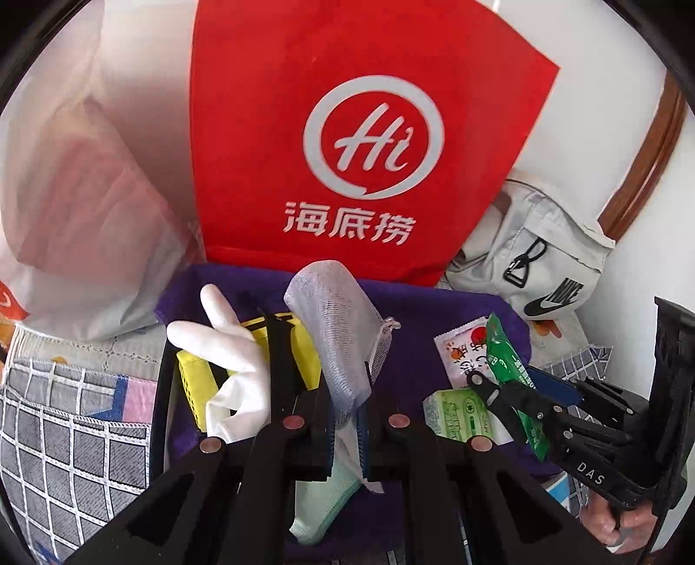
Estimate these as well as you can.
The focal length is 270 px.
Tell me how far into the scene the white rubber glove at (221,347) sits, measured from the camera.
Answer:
The depth is 143 millimeters.
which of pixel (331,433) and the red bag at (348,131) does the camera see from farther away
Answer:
That's the red bag at (348,131).
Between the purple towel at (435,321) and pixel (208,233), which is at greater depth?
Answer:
the purple towel at (435,321)
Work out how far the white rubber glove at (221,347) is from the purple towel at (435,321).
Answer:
Looks like 200 millimeters.
